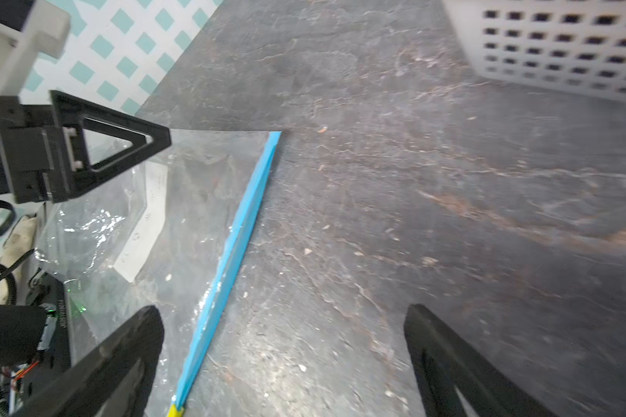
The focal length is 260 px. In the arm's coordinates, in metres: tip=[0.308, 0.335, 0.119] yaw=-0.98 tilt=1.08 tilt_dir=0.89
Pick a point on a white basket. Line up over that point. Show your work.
White basket: at (557, 24)
Going straight down, the gripper lands at: (358, 330)
Gap right in the image ~ 0.133 m
Gap up in the image ~ 0.114 m
Image right, in the arm's axes = (cos(yaw), sin(yaw)) = (cos(-0.98), sin(-0.98)) = (0.557, -0.830)
Image up, in the arm's axes = (-sin(yaw), cos(yaw)) = (0.830, 0.557)
Move = gap right * image right + gap up * image up = 0.133 * (0.557, -0.830) + 0.114 * (0.830, 0.557) = (0.169, -0.047) m
Target = tip + move = (0.308, 0.335) + (0.169, -0.047) = (0.477, 0.288) m
Length of the move = sqrt(0.169**2 + (-0.047)**2) = 0.175 m
Lined up before the move (within 0.02 m)? 0.175 >= 0.02, so no
